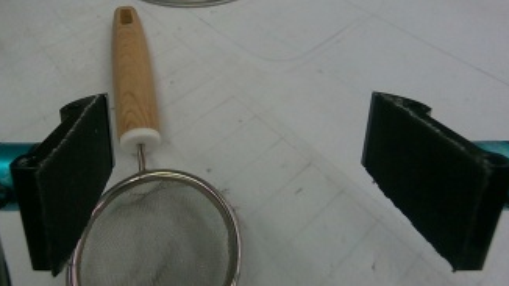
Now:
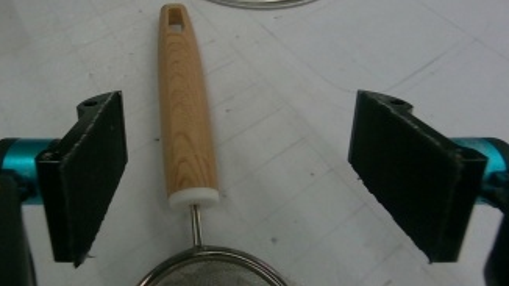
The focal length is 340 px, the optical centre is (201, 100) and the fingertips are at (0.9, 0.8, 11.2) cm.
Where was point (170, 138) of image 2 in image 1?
[120, 98]
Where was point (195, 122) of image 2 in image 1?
[140, 84]
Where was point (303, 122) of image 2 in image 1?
[233, 85]
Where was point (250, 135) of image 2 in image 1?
[189, 97]
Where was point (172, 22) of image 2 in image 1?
[125, 22]
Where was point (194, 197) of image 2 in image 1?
[138, 135]
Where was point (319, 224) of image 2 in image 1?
[245, 155]
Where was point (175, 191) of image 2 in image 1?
[123, 133]
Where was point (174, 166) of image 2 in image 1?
[122, 116]
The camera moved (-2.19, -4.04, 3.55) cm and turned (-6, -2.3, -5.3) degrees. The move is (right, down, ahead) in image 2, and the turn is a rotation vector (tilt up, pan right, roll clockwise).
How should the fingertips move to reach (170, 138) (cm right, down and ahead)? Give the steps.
Match in image 1: (120, 98)
Lens distortion: small
With the camera's turn undone = (120, 98) rotated by (6, 2.3, 5.3) degrees = (136, 56)
Shift in y = 56 - 138 = -82 px
Pixels from centre = 56 - 100 = -44 px
Depth = (focal length × move down - pixels from centre × move ahead) / shift = (340 × (-4.04) - (-44) × 3.55) / (-82) = (-1373.6 - (-156.2)) / (-82) = -1217.4 / (-82) = 14.8 cm
Right of the camera = (x - centre x) × depth / focal length = (170 - 201) × 14.8 / 340 = -1.3 cm
Down from the camera = (y - centre y) × depth / focal length = (138 - 100) × 14.8 / 340 = 1.7 cm
Offset = (right, down, depth) - fingertips = (-1.3, 1.7, 14.8) - (0.9, 0.8, 11.2) = (-2.2, 0.9, 3.6) cm
Would the fingertips close on that exact spot? no
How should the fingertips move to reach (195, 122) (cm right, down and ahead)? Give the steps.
Match in image 1: (140, 84)
Lens distortion: small
With the camera's turn undone = (140, 84) rotated by (6, 2.3, 5.3) degrees = (157, 43)
Shift in y = 43 - 122 = -79 px
Pixels from centre = 43 - 100 = -57 px
Depth = (focal length × move down - pixels from centre × move ahead) / shift = (340 × (-4.04) - (-57) × 3.55) / (-79) = (-1373.6 - (-202.35)) / (-79) = -1171.25 / (-79) = 14.8 cm
Right of the camera = (x - centre x) × depth / focal length = (195 - 201) × 14.8 / 340 = -0.3 cm
Down from the camera = (y - centre y) × depth / focal length = (122 - 100) × 14.8 / 340 = 1.0 cm
Offset = (right, down, depth) - fingertips = (-0.3, 1.0, 14.8) - (0.9, 0.8, 11.2) = (-1.2, 0.2, 3.6) cm
Would the fingertips close on that exact spot? no
